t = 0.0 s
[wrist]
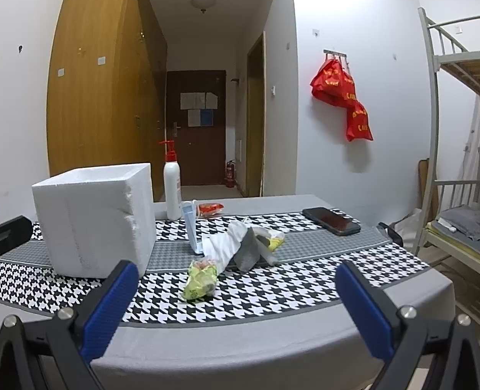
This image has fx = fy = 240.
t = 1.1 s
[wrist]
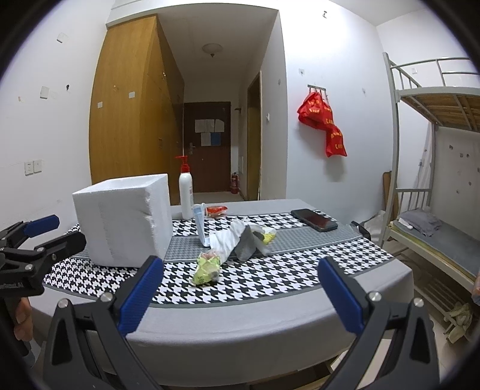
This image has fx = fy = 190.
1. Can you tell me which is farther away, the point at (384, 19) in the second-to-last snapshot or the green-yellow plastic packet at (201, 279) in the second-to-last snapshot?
the point at (384, 19) in the second-to-last snapshot
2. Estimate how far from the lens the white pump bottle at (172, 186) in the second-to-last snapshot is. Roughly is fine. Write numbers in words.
fifty-six centimetres
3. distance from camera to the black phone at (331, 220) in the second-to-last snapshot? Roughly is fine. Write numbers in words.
fifty-four centimetres
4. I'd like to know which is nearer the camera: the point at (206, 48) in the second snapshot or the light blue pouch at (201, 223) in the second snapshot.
the light blue pouch at (201, 223) in the second snapshot
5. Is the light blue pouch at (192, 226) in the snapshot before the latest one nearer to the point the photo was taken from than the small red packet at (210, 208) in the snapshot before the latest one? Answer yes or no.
yes
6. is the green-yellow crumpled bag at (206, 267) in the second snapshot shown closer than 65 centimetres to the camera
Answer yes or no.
yes
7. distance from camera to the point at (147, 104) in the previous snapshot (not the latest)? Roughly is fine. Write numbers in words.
two hundred forty-one centimetres
